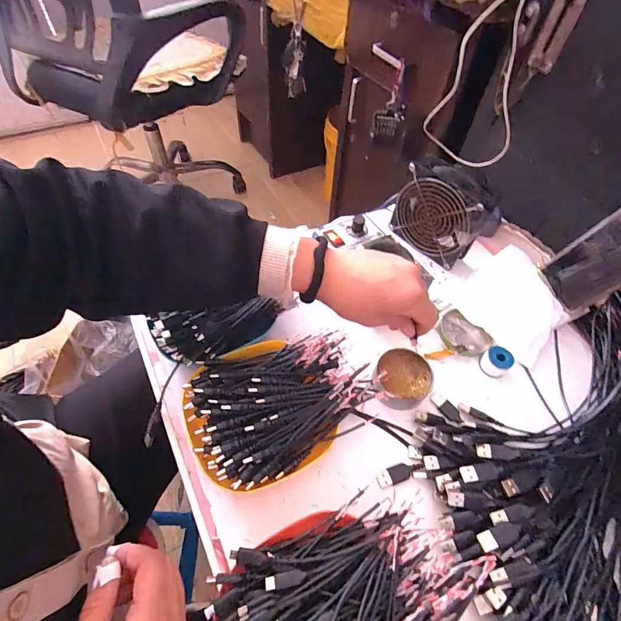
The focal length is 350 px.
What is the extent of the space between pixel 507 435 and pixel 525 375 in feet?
0.302

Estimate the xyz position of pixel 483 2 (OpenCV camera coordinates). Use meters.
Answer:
(0.227, -0.403, 0.464)

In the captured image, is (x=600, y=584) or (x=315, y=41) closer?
(x=600, y=584)

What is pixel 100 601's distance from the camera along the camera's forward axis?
0.794ft

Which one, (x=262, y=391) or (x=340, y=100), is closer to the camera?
(x=262, y=391)

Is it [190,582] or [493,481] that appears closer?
[493,481]

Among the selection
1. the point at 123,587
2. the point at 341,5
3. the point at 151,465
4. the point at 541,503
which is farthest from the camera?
the point at 341,5

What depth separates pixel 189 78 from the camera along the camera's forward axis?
34.89 inches

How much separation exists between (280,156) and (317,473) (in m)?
1.260

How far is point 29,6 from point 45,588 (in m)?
1.119

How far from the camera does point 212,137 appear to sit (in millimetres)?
1362

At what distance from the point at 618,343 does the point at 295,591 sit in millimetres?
457

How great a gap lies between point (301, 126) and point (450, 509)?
1.181 meters

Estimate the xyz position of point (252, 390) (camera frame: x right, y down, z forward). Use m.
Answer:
(-0.055, 0.076, 0.337)

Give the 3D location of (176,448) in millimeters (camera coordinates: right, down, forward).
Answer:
(-134, 138, 354)

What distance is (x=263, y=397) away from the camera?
336 mm

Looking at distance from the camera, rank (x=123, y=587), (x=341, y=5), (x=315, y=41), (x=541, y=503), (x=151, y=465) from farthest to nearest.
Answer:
(x=315, y=41) → (x=341, y=5) → (x=151, y=465) → (x=541, y=503) → (x=123, y=587)

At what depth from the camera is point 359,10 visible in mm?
722

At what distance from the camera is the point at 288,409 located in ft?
1.105

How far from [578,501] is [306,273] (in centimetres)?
31.2

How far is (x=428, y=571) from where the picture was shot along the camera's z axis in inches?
10.58

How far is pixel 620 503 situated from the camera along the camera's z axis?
1.026 feet

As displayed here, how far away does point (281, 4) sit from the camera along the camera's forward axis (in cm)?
93.6
